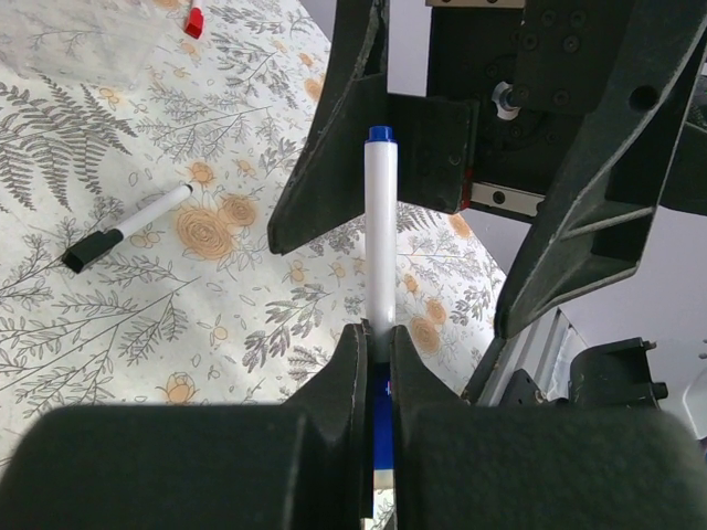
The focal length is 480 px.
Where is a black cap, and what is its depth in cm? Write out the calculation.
Pixel: (97, 243)
Opposite edges: (66, 265), (117, 229)
Span in pixels = sqrt((117 - 66)^2 + (265 - 229)^2) = 62 px
True span ≈ 3.4 cm
Distance = focal length * true span / span in pixels = 480 * 3.4 / 62 = 26.3 cm
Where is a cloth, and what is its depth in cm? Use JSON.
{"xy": [198, 320], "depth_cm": 29.9}
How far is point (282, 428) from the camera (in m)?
0.03
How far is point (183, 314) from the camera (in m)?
0.29
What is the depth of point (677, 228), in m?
0.61
